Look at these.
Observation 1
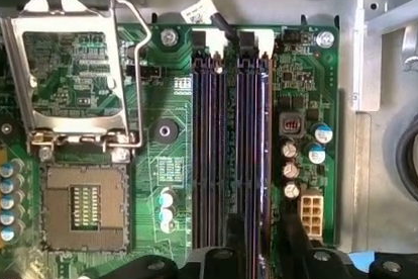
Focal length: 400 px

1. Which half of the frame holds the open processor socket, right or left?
left
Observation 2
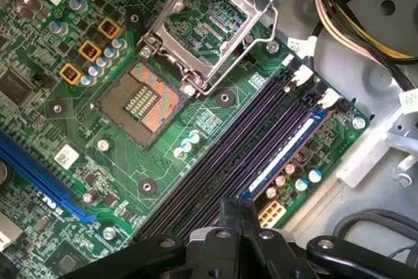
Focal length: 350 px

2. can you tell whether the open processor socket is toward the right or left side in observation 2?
left
